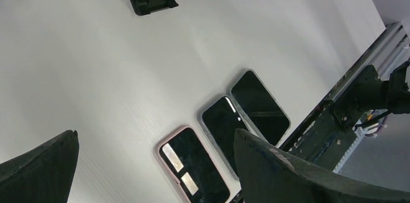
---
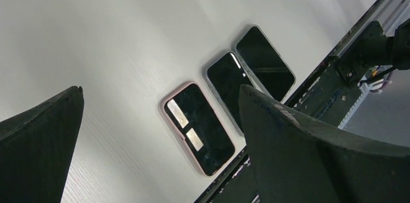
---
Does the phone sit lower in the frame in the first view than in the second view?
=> yes
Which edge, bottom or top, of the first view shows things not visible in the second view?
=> top
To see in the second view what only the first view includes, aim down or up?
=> up
